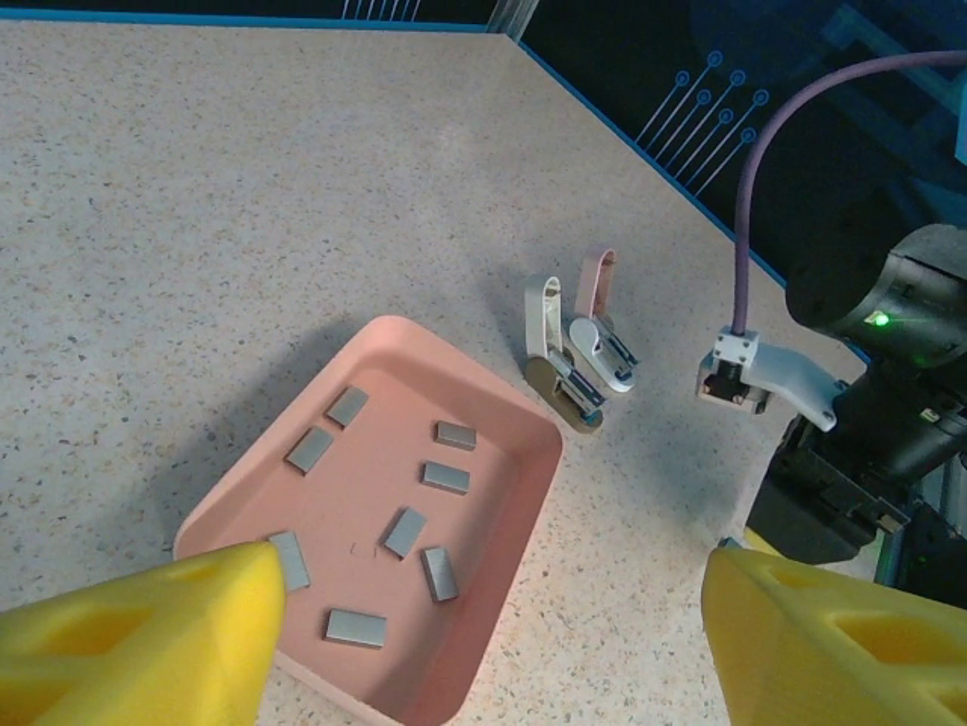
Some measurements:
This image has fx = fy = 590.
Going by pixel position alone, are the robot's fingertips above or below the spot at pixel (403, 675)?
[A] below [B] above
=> [B]
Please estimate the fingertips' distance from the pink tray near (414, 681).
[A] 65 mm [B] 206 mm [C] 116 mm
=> [B]
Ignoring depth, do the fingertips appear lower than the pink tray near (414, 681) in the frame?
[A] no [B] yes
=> [A]
